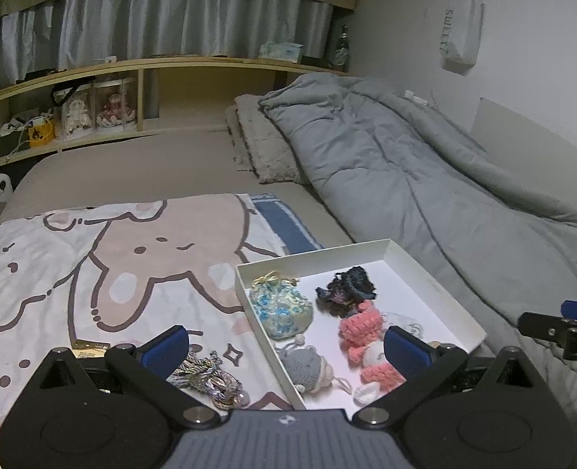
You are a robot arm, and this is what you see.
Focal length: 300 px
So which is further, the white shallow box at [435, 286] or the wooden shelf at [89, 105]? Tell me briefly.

It's the wooden shelf.

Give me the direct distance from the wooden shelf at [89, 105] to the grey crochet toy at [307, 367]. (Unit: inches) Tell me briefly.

Best guess: 47.7 inches.

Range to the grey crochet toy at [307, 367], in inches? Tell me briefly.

The depth is 11.8 inches.

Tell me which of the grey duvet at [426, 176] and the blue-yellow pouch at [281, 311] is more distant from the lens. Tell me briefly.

The farther one is the grey duvet.

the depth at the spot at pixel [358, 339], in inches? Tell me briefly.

The camera is 13.5 inches from the spot at pixel [358, 339].

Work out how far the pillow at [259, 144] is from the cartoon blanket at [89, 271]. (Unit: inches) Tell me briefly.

I'd say 23.8 inches.

